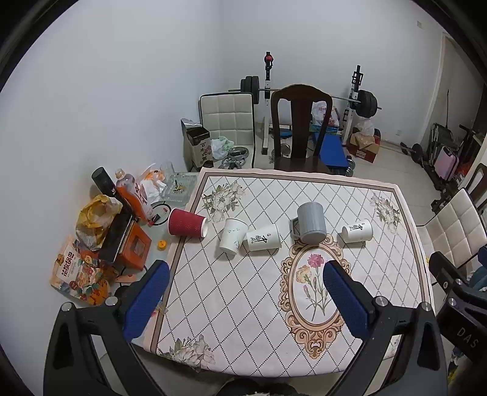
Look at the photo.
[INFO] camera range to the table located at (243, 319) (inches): 16.0
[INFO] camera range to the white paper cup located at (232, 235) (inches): 19.7
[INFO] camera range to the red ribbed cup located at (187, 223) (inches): 20.6
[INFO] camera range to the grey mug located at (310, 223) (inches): 19.3
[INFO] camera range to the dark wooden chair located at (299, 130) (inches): 45.1
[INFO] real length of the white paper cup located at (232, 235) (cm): 9.8
